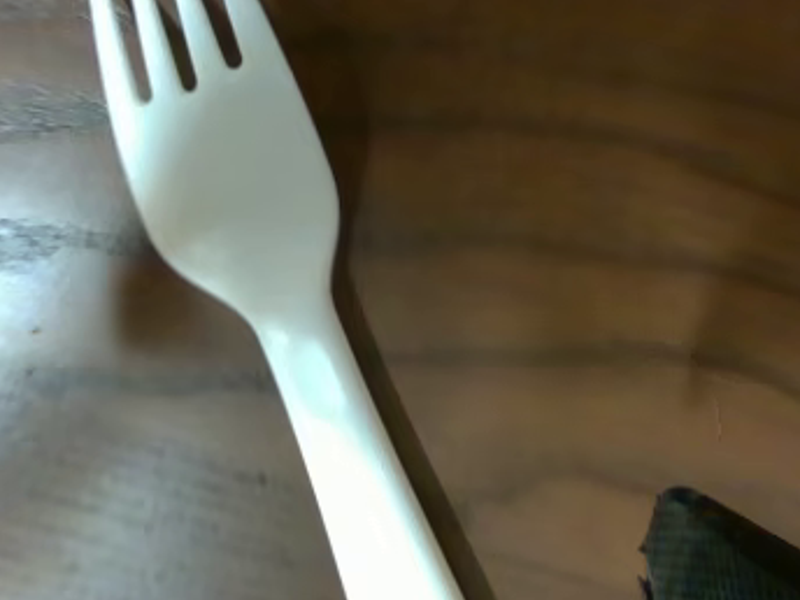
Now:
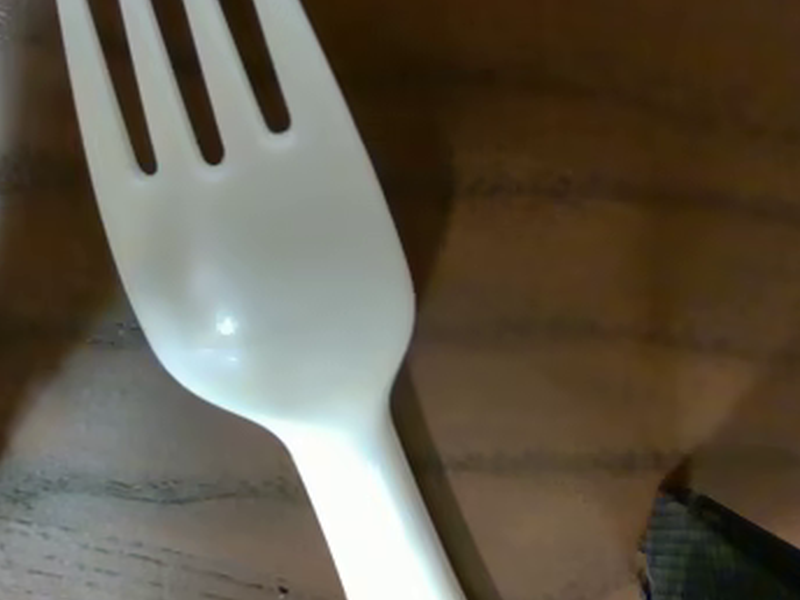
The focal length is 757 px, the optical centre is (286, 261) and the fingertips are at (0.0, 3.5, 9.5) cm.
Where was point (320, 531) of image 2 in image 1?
[290, 422]
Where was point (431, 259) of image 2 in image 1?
[360, 177]
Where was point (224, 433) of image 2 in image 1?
[213, 328]
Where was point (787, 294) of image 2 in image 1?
[638, 205]
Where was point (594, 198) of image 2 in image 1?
[476, 130]
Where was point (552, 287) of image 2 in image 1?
[454, 201]
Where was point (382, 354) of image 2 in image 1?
[318, 241]
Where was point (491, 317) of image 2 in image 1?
[411, 226]
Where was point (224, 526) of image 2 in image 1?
[214, 418]
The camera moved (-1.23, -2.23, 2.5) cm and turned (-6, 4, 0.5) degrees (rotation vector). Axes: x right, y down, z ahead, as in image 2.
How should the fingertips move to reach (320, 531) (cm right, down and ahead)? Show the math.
In image 1: (290, 422)
Lens distortion: small
Without the rotation = (290, 422) rotated by (6, -4, -0.5) degrees = (238, 341)
Disparity in y = 341 − 531 = -190 px
Pixels from centre = 341 − 261 = 80 px
Depth = (focal length × move down − pixels from centre × move ahead) / disparity = (757 × (-2.23) − 80 × 2.5) / (-190) = (-1688.11 − 200) / (-190) = -1888.11 / (-190) = 9.9 cm
Right of the camera = (x − centre x) × depth / focal length = (320 − 286) × 9.9 / 757 = 0.4 cm
Down from the camera = (y − centre y) × depth / focal length = (531 − 261) × 9.9 / 757 = 3.5 cm
Offset = (right, down, depth) − fingertips = (0.4, 3.5, 9.9) − (0.0, 3.5, 9.5) = (0.4, 0.0, 0.4) cm
Between the fingers? yes
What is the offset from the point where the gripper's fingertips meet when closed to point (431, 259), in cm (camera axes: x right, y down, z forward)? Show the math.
In image 1: (360, 177)
Lens distortion: small
Without the rotation = (360, 177) rotated by (6, -4, -0.5) degrees = (307, 96)
Disparity in y = 96 − 259 = -163 px
Pixels from centre = 96 − 261 = -165 px
Depth = (focal length × move down − pixels from centre × move ahead) / disparity = (757 × (-2.23) − (-165) × 2.5) / (-163) = (-1688.11 − (-412.5)) / (-163) = -1275.61 / (-163) = 7.8 cm
Right of the camera = (x − centre x) × depth / focal length = (431 − 286) × 7.8 / 757 = 1.5 cm
Down from the camera = (y − centre y) × depth / focal length = (259 − 261) × 7.8 / 757 = 0.0 cm
Offset = (right, down, depth) − fingertips = (1.5, 0.0, 7.8) − (0.0, 3.5, 9.5) = (1.5, -3.5, -1.7) cm
Between the fingers? no
